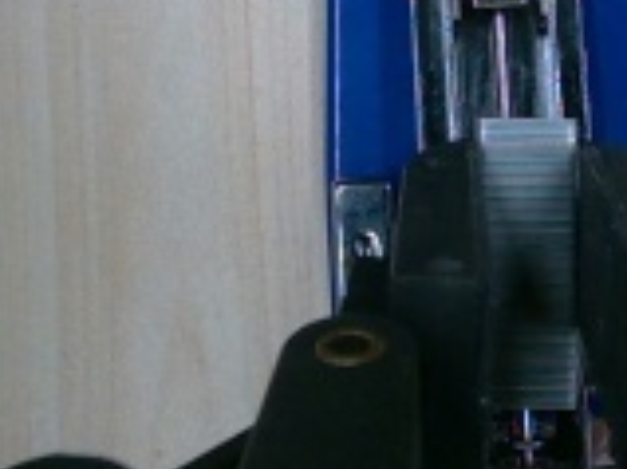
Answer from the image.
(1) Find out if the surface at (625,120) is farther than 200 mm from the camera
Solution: No
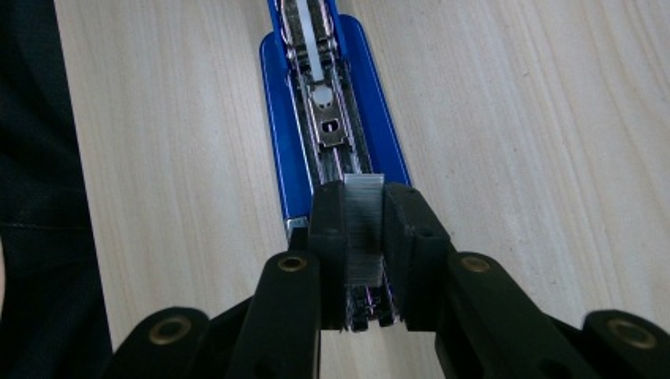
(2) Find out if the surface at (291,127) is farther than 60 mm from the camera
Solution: Yes
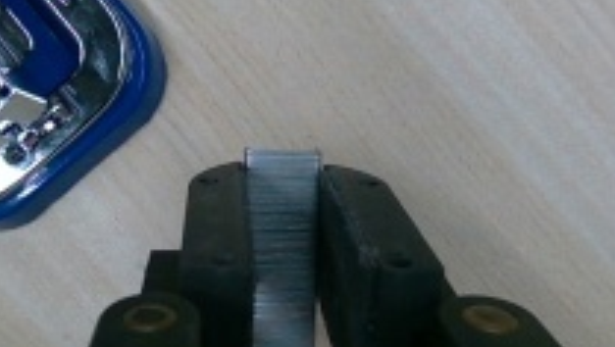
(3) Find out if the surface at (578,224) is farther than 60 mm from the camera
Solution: Yes
